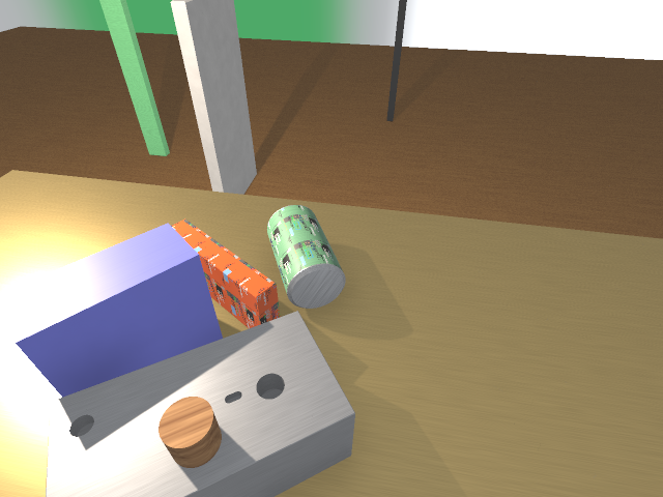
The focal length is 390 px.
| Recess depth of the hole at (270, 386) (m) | 0.023 |
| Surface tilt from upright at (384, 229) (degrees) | 90 |
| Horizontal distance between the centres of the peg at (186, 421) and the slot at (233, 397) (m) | 0.037 |
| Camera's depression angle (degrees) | 41 |
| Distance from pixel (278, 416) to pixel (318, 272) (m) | 0.162 |
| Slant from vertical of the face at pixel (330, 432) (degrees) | 0 |
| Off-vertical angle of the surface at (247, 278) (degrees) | 90 |
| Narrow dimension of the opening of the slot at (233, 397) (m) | 0.007 |
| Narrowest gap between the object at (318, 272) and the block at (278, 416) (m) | 0.055 |
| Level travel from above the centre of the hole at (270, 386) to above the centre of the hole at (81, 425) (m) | 0.129 |
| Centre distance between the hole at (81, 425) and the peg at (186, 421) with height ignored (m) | 0.082 |
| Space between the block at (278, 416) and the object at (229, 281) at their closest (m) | 0.035 |
